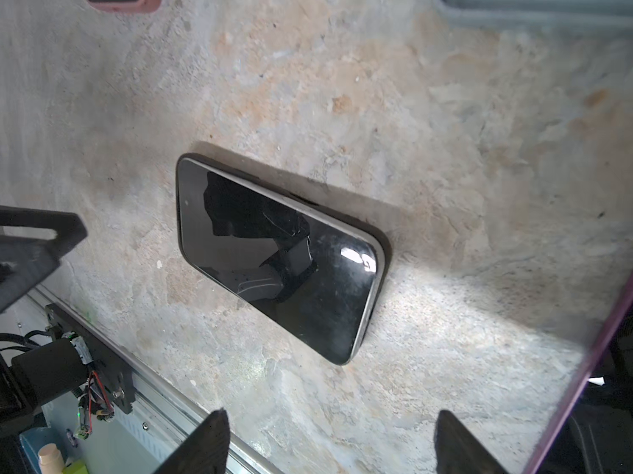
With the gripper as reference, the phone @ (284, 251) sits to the left.
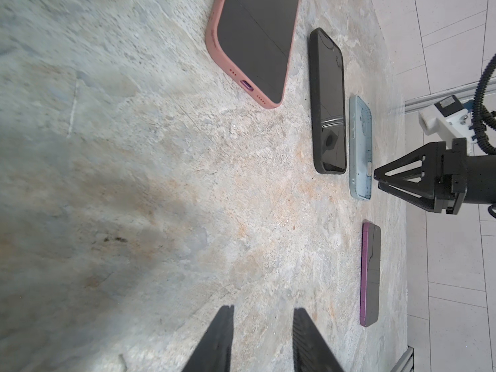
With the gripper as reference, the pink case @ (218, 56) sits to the left.
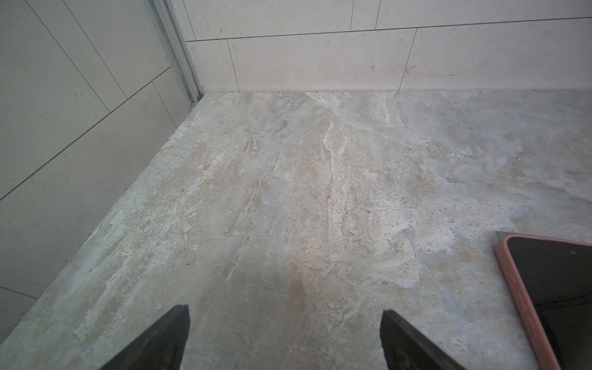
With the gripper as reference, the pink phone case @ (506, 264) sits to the right.
